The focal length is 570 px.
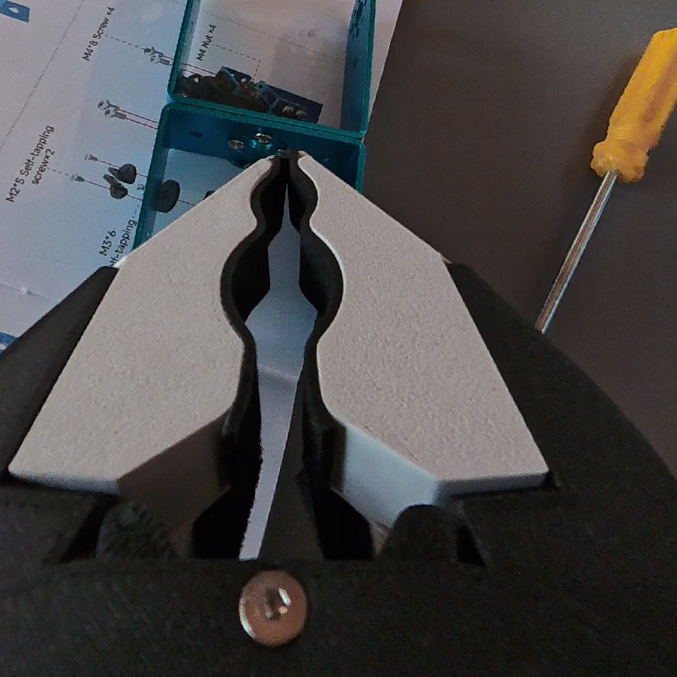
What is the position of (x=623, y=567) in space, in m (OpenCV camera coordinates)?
(0.027, 0.021, 0.065)

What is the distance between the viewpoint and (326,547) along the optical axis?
163 mm

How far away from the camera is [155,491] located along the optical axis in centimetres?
7.0

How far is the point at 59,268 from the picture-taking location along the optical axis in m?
0.150

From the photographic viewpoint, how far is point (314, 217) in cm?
10.5

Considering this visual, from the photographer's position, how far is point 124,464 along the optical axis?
0.226 feet

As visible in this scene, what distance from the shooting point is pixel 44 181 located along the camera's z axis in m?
0.151

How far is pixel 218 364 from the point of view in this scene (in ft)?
0.262

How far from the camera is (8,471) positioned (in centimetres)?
6.8

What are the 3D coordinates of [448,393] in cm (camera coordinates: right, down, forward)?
(1.4, 0.6, 7.9)

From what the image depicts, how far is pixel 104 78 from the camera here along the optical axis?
15.9 centimetres

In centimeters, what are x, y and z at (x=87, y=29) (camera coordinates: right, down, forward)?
(-8.1, -9.9, 15.9)
